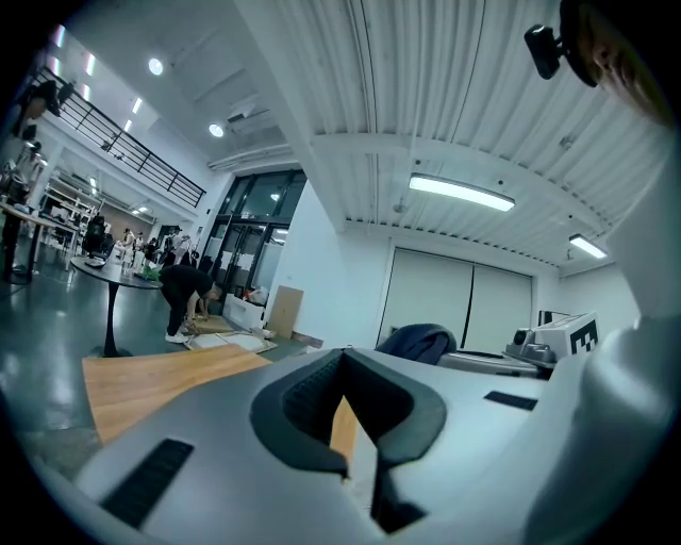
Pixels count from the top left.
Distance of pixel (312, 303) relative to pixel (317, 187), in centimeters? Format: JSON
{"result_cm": 219}
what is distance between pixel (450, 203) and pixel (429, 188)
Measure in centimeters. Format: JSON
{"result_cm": 94}
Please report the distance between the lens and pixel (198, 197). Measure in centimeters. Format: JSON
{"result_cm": 477}
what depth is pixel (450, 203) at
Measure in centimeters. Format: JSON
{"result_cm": 204}
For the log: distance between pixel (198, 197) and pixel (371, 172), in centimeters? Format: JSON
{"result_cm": 684}
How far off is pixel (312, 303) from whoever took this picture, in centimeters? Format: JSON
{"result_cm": 325}
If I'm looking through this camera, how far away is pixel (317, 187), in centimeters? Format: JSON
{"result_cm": 212}
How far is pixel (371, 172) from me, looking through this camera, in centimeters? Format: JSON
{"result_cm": 191}
